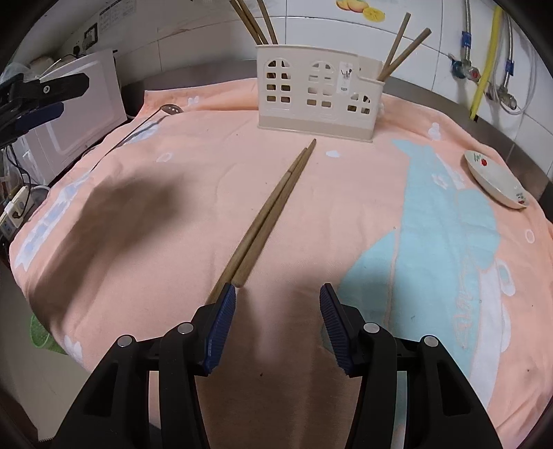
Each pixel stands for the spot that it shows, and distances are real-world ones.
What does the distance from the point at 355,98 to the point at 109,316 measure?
0.387 metres

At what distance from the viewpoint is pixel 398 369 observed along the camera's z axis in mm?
62

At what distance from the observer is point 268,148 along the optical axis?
0.268 m

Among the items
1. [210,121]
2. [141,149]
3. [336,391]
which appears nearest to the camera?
[336,391]

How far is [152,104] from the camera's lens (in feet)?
1.366

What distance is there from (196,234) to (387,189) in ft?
0.676

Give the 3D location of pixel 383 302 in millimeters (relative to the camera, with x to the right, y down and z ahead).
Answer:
(76, 47, 131)

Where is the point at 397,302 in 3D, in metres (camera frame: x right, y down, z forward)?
(0.088, 0.049, 0.130)

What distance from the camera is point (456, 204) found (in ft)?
0.680

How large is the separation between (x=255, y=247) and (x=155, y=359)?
110 millimetres

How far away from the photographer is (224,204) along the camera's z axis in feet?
0.634

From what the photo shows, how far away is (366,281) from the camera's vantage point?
14.3cm

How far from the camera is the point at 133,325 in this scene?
0.377 feet

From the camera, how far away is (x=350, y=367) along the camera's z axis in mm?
64

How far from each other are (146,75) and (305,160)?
55.0 centimetres

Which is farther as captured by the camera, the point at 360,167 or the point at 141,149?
the point at 141,149

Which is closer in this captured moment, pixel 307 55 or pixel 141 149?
pixel 307 55

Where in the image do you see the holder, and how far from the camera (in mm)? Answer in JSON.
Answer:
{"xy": [317, 93], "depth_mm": 256}
